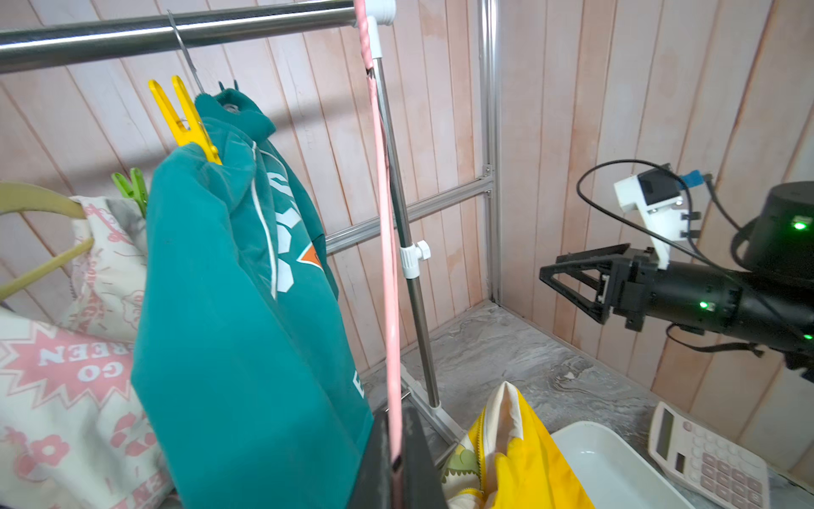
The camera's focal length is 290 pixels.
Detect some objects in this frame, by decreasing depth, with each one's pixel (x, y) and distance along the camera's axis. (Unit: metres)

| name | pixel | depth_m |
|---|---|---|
| metal clothes rack | [424, 405] | 0.622 |
| white plastic tray | [613, 475] | 0.483 |
| white calculator | [700, 460] | 0.473 |
| yellow cloth bag | [508, 459] | 0.358 |
| green clothespin | [134, 188] | 0.316 |
| yellow clothespin | [196, 133] | 0.192 |

